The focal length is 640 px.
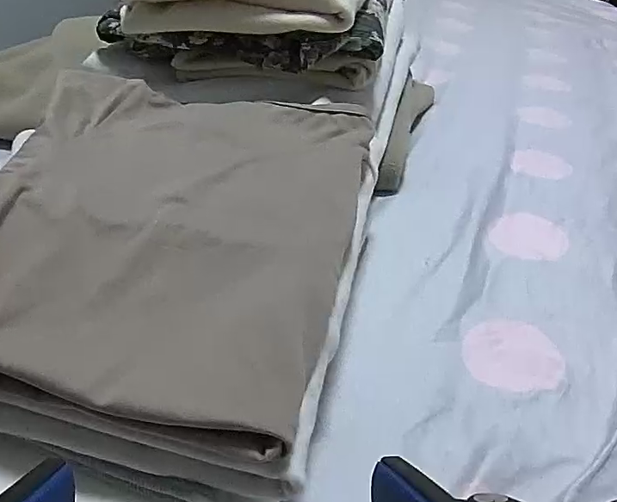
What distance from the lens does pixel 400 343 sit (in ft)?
1.391

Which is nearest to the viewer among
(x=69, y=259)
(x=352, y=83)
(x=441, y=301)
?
(x=69, y=259)

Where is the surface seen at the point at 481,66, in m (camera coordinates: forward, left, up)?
(0.918, -0.263, 0.278)

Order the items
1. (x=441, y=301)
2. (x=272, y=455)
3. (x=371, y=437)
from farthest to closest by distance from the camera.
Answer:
(x=441, y=301), (x=371, y=437), (x=272, y=455)

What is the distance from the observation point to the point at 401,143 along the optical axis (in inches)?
23.27

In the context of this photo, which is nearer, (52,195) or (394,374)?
(52,195)

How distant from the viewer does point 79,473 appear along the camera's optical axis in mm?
312

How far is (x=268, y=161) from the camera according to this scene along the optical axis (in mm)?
397

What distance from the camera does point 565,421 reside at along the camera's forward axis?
0.369m

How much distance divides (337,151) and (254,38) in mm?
147

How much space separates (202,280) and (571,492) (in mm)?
235

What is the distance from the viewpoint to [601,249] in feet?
1.740

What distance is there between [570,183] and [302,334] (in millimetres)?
439

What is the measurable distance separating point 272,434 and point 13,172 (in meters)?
0.214

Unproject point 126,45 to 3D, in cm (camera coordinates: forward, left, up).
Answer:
(54.3, 15.8, 18.8)

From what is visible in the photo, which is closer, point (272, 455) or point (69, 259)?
point (272, 455)

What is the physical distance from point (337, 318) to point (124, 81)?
250 mm

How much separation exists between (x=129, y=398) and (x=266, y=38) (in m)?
0.326

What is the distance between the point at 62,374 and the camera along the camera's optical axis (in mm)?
278

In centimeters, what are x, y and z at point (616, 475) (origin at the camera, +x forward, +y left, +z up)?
(33.5, -18.7, -12.7)

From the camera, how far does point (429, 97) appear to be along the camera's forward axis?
751 mm

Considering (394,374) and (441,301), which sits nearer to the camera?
(394,374)

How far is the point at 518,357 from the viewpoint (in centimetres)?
41.5
